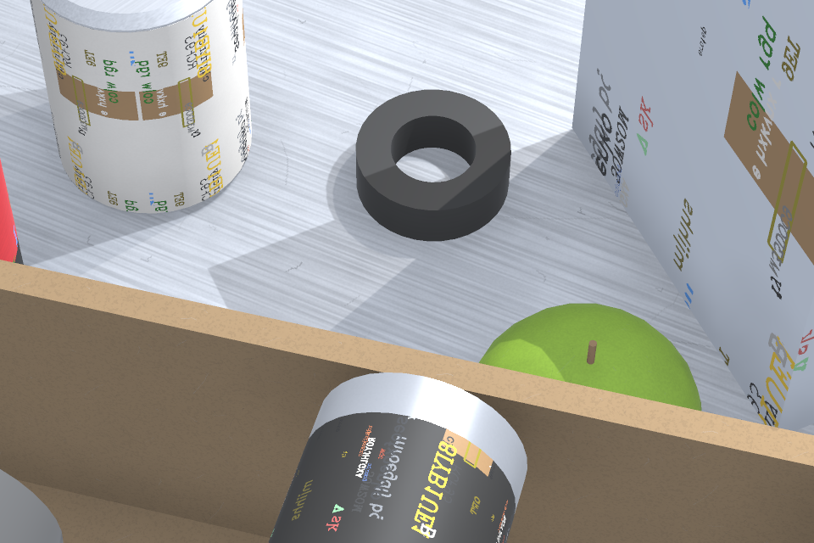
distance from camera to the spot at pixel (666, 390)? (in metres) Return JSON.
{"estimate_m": 0.708}
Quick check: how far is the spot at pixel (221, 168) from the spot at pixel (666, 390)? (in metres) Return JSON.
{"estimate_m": 0.205}
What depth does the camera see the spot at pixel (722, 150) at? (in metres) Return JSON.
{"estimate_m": 0.731}
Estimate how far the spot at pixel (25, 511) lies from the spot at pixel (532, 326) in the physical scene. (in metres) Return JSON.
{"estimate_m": 0.176}
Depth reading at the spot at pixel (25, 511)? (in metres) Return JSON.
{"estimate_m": 0.656}
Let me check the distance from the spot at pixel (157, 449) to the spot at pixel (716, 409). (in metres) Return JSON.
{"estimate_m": 0.202}
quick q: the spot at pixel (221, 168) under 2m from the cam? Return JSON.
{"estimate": true}
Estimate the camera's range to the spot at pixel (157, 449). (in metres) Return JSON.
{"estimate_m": 0.718}
